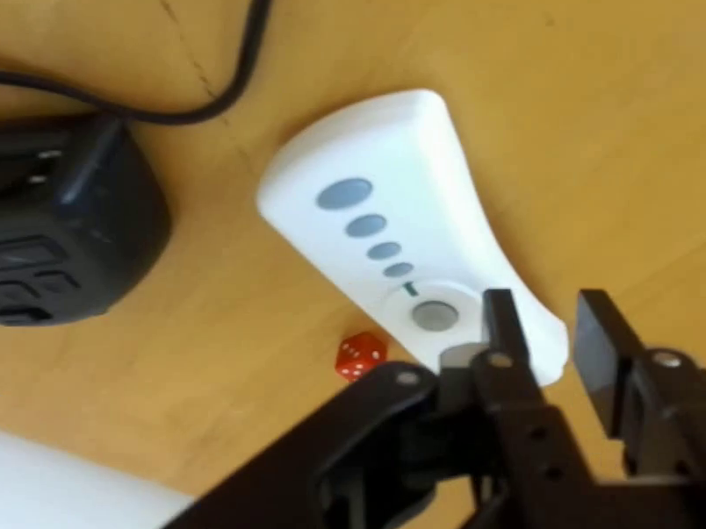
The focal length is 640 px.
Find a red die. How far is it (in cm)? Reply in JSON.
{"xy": [362, 352], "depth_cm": 27.2}
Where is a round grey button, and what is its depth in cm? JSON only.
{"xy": [432, 314], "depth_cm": 22.0}
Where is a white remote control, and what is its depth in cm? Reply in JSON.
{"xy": [370, 203], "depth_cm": 18.2}
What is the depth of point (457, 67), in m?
0.18
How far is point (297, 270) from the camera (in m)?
0.25
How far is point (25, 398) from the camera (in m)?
0.33
